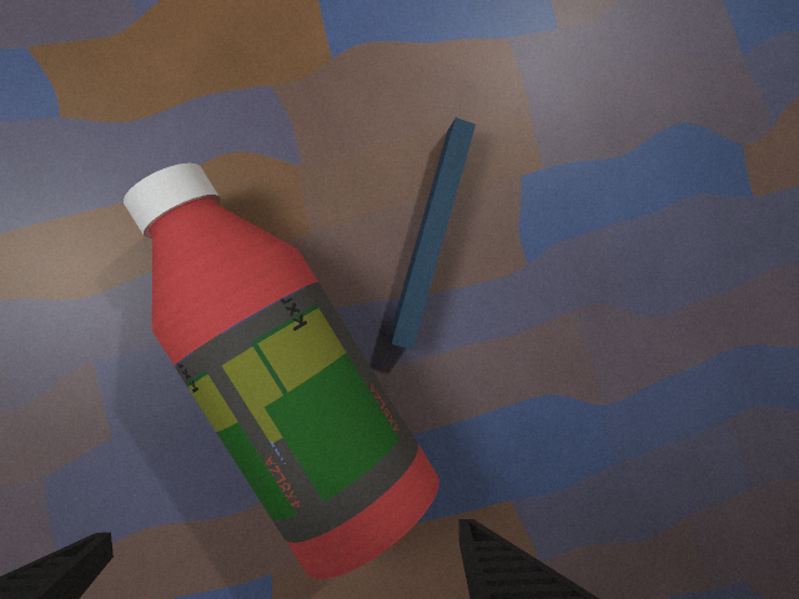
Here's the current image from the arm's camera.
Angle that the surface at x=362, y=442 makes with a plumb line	62°
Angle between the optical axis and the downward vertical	8°
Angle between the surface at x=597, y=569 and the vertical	90°
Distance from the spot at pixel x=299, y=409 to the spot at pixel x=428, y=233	9.2cm
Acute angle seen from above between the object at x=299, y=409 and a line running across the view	58°
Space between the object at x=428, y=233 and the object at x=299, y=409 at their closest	1.4cm
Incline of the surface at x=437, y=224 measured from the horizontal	0°
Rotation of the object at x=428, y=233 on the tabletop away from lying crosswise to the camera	74°
